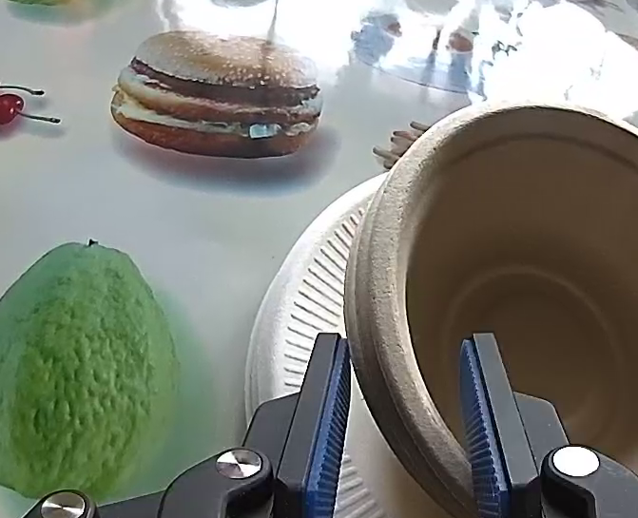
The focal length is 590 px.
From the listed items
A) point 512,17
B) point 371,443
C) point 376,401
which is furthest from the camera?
point 512,17

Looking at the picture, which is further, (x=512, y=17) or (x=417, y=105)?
(x=512, y=17)

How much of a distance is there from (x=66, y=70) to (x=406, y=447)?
225mm

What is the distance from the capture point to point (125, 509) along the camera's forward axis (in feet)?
0.25

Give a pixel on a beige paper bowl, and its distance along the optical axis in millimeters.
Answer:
(575, 268), 178 millimeters

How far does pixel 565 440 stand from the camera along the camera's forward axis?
0.09 meters

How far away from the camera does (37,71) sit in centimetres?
23.9

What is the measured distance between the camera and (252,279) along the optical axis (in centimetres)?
20.6

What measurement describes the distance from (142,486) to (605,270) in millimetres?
161

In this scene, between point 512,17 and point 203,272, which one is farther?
point 512,17

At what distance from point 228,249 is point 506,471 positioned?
0.15 meters

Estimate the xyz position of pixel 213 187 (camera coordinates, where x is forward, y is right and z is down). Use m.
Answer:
(0.224, -0.041, -0.027)

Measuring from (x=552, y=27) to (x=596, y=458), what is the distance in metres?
0.35

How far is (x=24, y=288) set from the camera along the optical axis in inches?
7.32

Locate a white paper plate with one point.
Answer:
(299, 325)

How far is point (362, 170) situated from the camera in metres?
0.24

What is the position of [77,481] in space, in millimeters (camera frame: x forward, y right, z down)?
(157, -74, 67)

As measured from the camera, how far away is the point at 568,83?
1.022ft

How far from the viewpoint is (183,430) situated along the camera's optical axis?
0.17m
